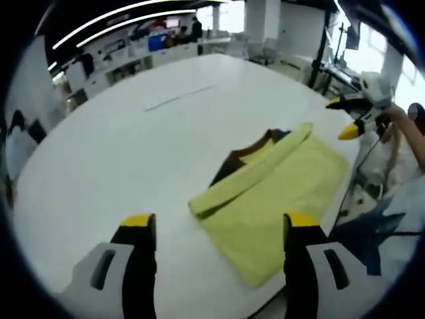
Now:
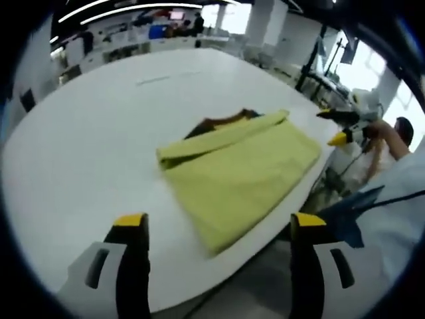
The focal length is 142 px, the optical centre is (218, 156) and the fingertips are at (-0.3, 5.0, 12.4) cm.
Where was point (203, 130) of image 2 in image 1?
[231, 166]
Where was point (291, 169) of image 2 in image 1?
[322, 193]
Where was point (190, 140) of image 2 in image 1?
[220, 185]
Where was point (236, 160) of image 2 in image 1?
[269, 198]
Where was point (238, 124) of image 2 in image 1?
[265, 151]
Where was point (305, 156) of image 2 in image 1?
[333, 175]
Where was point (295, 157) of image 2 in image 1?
[324, 179]
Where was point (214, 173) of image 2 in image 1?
[249, 217]
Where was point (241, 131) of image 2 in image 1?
[270, 161]
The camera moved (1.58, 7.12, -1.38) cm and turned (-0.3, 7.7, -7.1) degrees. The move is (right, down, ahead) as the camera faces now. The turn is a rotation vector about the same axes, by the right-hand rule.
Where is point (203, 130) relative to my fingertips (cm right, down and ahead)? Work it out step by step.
Same point in image 1: (231, 166)
Lens distortion: small
With the camera's turn undone = (231, 166) rotated by (0.3, -7.7, 7.1) degrees = (211, 166)
Parallax in y = 166 − 130 = 36 px
Pixels from centre = 166 − 156 = 10 px
Depth = (focal length × move down − pixels from centre × move ahead) ÷ parallax = (142 × 7.12 − 10 × (-1.38)) ÷ 36 = (1011.04 − (-13.8)) ÷ 36 = 1024.84 ÷ 36 = 28.5 cm
Right of the camera = (x − centre x) × depth ÷ focal length = (203 − 218) × 28.5 ÷ 142 = -3.0 cm
Down from the camera = (y − centre y) × depth ÷ focal length = (130 − 156) × 28.5 ÷ 142 = -5.2 cm
From the fingertips = (right, down, depth) − fingertips = (-3.0, -5.2, 28.5) − (-0.3, 5.0, 12.4) = (-2.7, -10.2, 16.1) cm
Is that point where the fingertips would close? no
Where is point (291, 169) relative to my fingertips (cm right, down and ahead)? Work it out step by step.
Same point in image 1: (322, 193)
Lens distortion: too large to triangulate
Estimated depth ≈ 25.6 cm
Right of the camera ≈ 14.8 cm
Down from the camera ≈ 2.6 cm
From the fingertips = (right, down, depth) − fingertips = (14.8, 2.6, 25.6) − (-0.3, 5.0, 12.4) = (15.1, -2.4, 13.2) cm
Is that point where the fingertips would close? no
